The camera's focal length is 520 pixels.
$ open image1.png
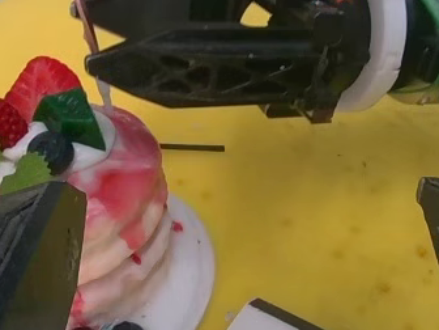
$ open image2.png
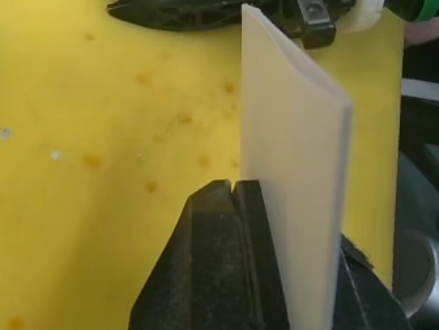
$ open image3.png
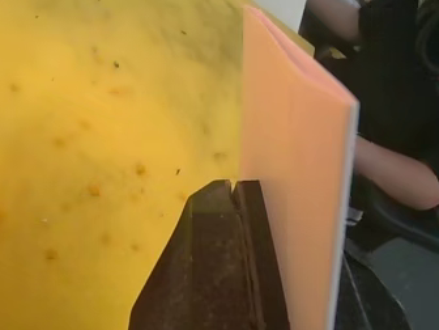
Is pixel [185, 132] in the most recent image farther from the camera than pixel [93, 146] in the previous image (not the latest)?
Yes.

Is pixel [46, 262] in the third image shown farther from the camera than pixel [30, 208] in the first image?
Yes.

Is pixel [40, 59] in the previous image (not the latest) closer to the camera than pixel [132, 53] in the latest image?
Yes.

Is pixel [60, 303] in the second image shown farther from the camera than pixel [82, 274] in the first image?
No.

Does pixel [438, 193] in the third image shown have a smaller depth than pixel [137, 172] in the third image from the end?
No.

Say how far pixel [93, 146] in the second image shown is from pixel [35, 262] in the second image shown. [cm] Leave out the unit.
4.4

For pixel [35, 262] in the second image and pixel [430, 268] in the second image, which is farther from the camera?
pixel [430, 268] in the second image

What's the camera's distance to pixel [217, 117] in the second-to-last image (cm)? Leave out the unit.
19.4

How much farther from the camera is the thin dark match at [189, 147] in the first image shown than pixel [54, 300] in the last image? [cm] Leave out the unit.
14.6

